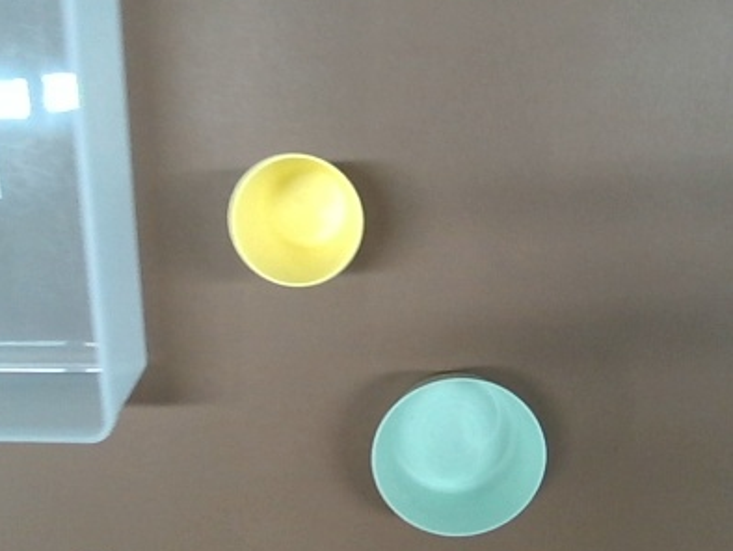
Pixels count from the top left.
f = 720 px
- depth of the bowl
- 21.4 inches
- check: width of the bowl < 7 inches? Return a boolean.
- true
